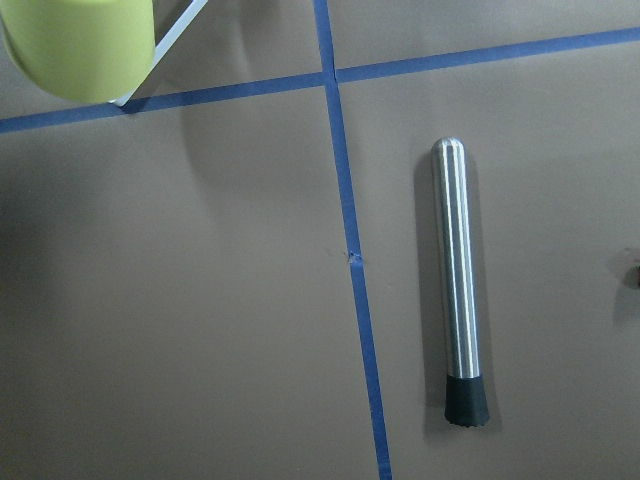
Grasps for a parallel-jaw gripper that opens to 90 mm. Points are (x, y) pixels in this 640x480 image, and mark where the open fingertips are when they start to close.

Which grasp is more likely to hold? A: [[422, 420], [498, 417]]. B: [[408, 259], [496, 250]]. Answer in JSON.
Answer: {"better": "B", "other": "off_balance"}

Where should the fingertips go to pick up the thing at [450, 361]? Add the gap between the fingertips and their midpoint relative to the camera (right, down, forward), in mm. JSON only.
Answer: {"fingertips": [[425, 282], [484, 278]], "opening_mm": 44, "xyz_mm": [101, 28, 349]}

